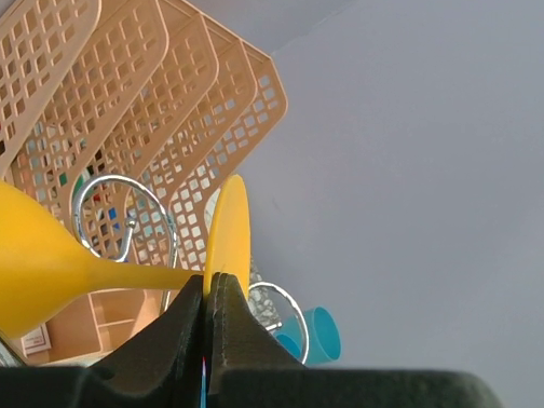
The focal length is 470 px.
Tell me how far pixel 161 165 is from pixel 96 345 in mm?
272

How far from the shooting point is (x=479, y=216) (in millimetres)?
811

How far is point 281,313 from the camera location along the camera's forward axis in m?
0.944

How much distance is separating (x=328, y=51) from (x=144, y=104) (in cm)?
44.0

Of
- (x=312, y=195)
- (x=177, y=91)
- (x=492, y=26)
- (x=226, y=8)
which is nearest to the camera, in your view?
(x=177, y=91)

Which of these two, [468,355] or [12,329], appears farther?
[468,355]

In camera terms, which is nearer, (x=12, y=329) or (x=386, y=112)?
(x=12, y=329)

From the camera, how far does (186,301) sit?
112 mm

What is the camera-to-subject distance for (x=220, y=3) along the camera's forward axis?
62.6cm

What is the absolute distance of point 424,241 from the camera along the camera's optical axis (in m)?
0.855

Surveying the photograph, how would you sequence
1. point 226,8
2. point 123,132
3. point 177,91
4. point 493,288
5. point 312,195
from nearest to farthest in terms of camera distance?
1. point 177,91
2. point 123,132
3. point 226,8
4. point 493,288
5. point 312,195

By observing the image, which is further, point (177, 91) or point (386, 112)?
point (386, 112)

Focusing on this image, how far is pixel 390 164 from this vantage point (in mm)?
860

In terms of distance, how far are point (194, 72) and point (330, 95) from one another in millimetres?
417

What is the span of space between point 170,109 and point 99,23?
115 mm

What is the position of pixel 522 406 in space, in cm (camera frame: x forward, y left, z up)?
(82.6, -43.3, -35.1)

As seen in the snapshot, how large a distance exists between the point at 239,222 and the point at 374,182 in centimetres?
73.5

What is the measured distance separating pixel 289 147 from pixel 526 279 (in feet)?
1.541

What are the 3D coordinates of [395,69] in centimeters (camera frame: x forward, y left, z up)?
(83.1, -21.0, 23.0)

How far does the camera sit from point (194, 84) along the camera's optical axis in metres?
0.524

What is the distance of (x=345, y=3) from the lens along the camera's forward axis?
0.838 metres

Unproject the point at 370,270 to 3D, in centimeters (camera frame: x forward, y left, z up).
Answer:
(90.3, -18.5, -12.7)

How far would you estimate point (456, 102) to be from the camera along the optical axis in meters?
0.802
